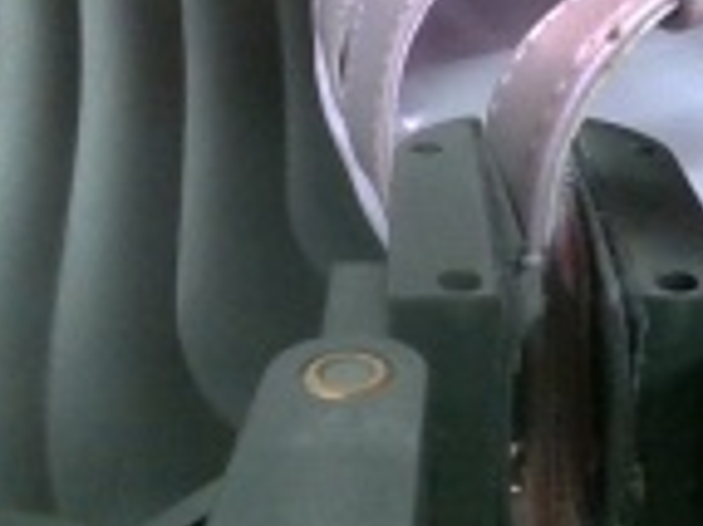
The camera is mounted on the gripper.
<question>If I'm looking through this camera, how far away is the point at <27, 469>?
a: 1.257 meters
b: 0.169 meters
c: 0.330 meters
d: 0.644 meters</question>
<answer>b</answer>
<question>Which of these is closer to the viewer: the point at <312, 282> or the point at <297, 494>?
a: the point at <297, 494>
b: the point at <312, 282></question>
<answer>a</answer>
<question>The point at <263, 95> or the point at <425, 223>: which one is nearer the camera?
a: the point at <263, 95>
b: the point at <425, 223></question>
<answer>b</answer>
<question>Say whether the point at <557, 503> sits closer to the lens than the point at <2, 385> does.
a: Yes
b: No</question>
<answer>a</answer>
